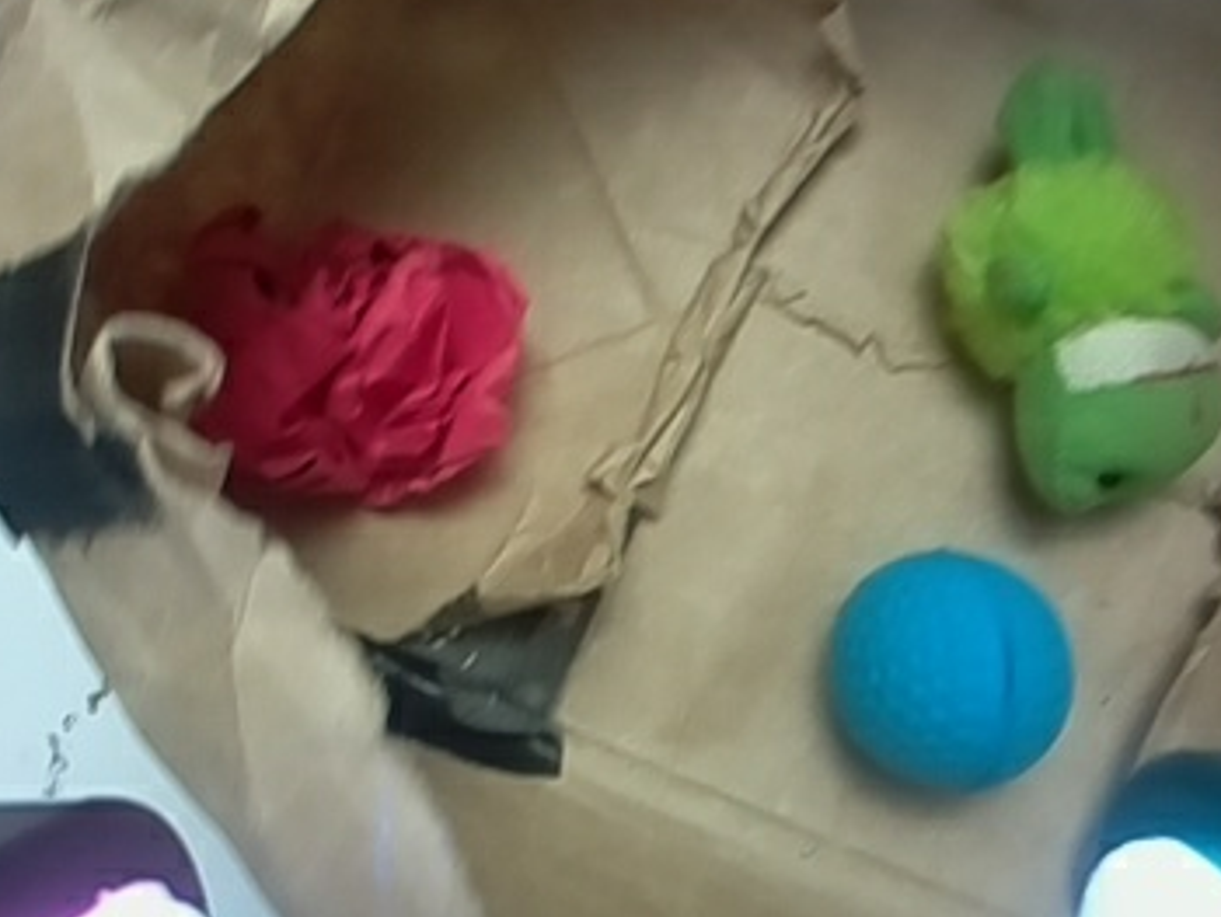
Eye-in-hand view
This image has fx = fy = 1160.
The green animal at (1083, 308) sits 19.3 centimetres from the camera.
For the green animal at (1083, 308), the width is 4.3 centimetres.
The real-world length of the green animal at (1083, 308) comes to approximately 6.7 centimetres.
